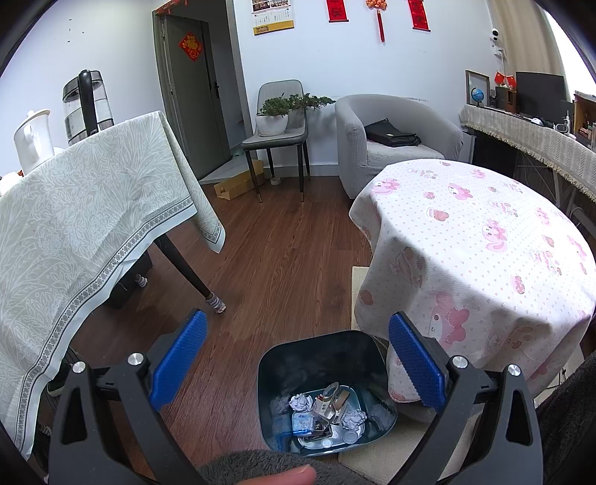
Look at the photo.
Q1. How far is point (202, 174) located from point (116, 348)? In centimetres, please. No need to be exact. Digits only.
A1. 206

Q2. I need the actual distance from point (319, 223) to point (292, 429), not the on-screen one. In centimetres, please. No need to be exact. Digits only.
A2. 100

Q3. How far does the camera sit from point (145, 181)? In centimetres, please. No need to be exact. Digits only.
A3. 41

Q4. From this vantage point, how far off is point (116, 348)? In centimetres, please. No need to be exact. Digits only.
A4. 69

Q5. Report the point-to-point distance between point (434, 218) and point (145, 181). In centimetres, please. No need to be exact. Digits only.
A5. 54

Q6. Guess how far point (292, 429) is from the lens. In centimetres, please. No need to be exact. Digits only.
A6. 44

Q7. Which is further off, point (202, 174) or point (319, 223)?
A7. point (202, 174)

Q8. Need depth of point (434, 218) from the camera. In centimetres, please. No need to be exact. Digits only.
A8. 26

